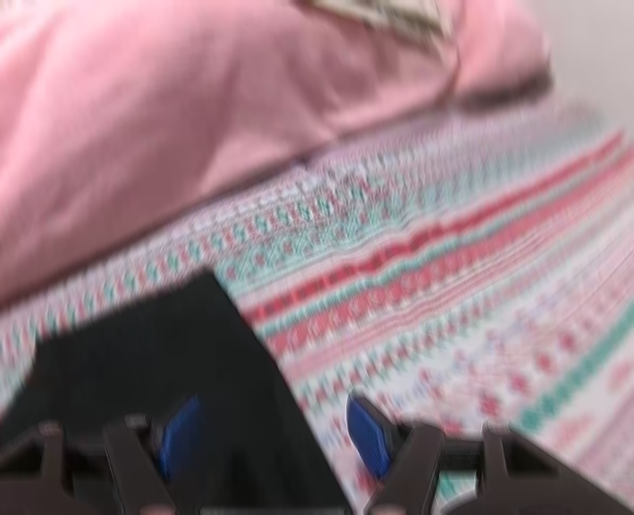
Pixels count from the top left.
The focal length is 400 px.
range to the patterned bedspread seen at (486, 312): 25.2 centimeters
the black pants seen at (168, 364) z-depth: 21.4 centimeters
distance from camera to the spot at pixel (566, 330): 24.4 centimeters
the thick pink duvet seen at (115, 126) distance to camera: 25.1 centimeters
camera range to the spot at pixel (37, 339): 23.6 centimeters
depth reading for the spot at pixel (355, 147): 35.0 centimeters
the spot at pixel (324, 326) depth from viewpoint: 24.4 centimeters
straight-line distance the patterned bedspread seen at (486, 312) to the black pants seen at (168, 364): 20.9 centimeters
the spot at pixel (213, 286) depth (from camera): 26.2 centimeters
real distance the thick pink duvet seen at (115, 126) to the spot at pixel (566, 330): 35.8 centimeters
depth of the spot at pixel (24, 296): 25.8 centimeters
